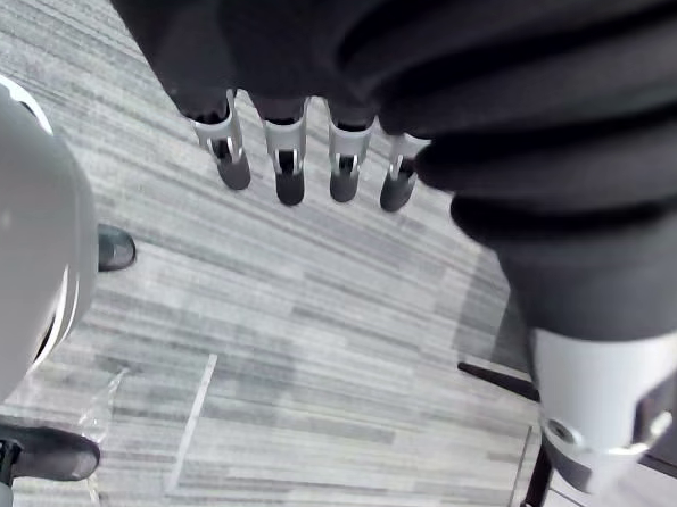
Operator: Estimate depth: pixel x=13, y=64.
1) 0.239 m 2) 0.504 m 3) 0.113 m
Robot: 2
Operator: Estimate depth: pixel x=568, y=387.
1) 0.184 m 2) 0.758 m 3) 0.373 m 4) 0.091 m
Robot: 4
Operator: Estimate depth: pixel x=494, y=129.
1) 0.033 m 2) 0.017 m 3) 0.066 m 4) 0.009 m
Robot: 3
